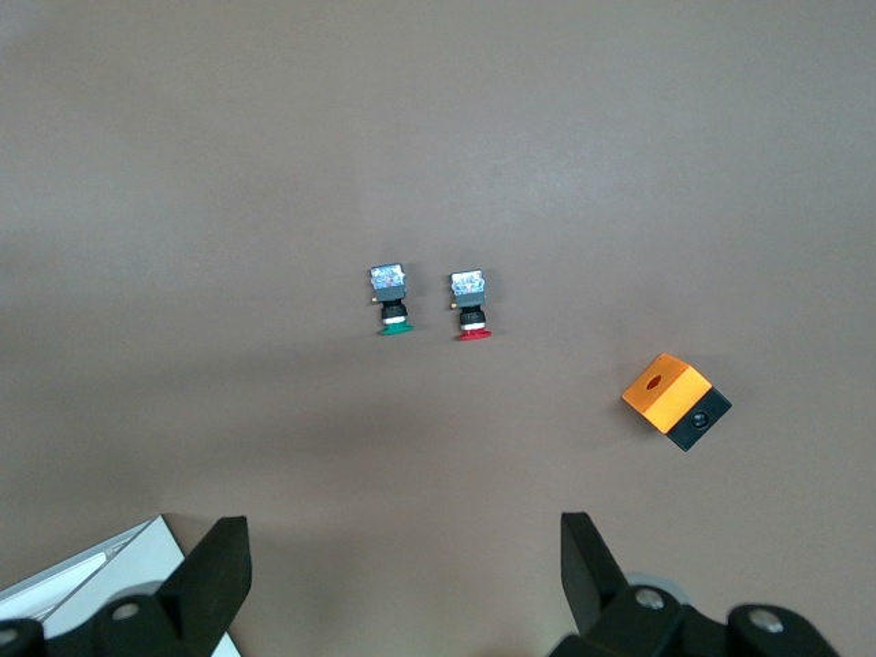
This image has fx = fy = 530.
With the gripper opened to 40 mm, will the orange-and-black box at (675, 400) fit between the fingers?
No.

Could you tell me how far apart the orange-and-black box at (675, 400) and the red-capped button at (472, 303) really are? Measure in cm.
I'd say 23.9 cm.

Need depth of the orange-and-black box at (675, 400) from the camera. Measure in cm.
It's 55.6 cm away.

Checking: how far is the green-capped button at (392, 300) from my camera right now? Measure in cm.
Depth: 60.1 cm.

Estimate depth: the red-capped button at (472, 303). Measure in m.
That's 0.593 m.

